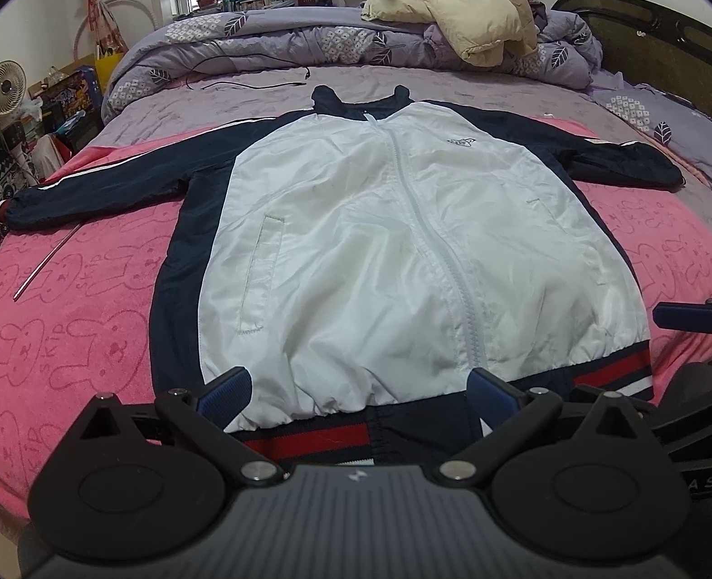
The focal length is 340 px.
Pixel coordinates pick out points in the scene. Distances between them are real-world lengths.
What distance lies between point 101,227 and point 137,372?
0.829 feet

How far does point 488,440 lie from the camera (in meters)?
0.07

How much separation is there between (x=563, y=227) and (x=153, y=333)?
37.0 cm

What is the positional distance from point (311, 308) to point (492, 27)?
3.187 feet

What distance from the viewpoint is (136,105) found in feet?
2.46

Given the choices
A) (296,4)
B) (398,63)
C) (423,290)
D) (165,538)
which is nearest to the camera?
(165,538)

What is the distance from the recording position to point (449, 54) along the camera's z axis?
0.81 meters

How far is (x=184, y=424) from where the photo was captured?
0.07m

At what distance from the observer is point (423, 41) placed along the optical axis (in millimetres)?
808

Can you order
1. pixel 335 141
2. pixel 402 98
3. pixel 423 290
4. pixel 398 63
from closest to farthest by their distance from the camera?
pixel 423 290, pixel 335 141, pixel 402 98, pixel 398 63

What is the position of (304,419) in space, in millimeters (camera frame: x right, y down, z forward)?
(-29, 72, 177)

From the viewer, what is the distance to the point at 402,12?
0.76 m

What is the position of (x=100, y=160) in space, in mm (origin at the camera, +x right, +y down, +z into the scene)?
(-489, -247, 479)

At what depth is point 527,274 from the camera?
0.22 metres

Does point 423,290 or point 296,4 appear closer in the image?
point 423,290

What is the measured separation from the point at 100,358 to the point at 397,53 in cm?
104.1

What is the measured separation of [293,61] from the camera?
84.3 cm

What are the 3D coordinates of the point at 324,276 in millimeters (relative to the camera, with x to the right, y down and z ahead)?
(-21, -9, 225)

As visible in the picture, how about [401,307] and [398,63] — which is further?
[398,63]

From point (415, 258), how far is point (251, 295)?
0.12 meters

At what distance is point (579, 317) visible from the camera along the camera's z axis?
211 millimetres

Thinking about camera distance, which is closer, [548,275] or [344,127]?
[548,275]

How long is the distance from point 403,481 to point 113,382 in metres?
0.23
